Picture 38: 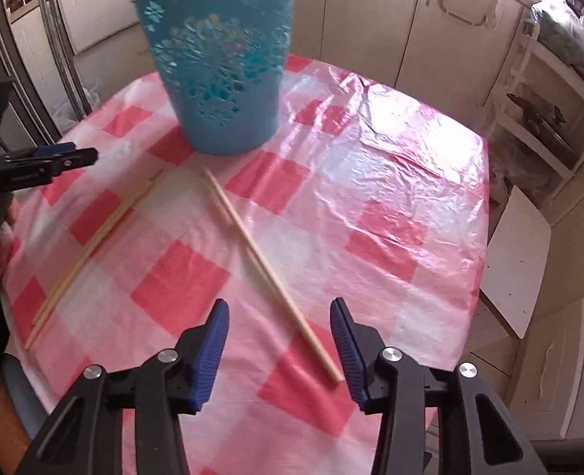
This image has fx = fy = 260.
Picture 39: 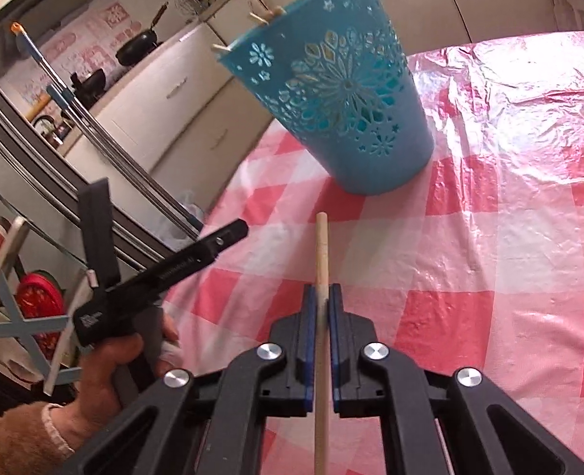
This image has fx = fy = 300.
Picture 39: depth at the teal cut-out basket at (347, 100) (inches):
6.6
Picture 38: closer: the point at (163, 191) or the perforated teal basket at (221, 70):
perforated teal basket at (221, 70)
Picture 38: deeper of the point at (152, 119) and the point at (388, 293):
point at (152, 119)
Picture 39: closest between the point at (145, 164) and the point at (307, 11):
point at (307, 11)
